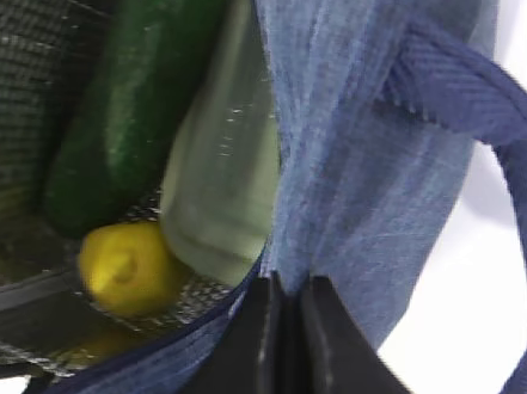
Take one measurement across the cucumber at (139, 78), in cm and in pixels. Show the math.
Actual size ~ 3.3 cm
Opposite edges: (99, 64), (192, 98)
Apparent size = sqrt((192 - 99)**2 + (98 - 64)**2) = 99 px
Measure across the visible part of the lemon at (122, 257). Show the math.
Actual size ~ 4.0 cm
Opposite edges: (102, 227), (160, 313)
Apparent size = sqrt((160 - 102)**2 + (313 - 227)**2) = 104 px
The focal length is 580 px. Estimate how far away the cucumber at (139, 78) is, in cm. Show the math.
Depth = focal length * actual size / apparent size = 580 * 3.3 / 99 = 19.3 cm
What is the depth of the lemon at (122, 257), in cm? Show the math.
Depth = focal length * actual size / apparent size = 580 * 4.0 / 104 = 22.3 cm
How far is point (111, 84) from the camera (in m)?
0.200
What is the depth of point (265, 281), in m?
0.112
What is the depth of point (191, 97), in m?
0.208
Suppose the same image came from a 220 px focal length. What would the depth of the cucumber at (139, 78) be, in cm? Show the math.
Depth = focal length * actual size / apparent size = 220 * 3.3 / 99 = 7.3 cm
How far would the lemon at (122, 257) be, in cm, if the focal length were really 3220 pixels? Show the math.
Depth = focal length * actual size / apparent size = 3220 * 4.0 / 104 = 123.8 cm
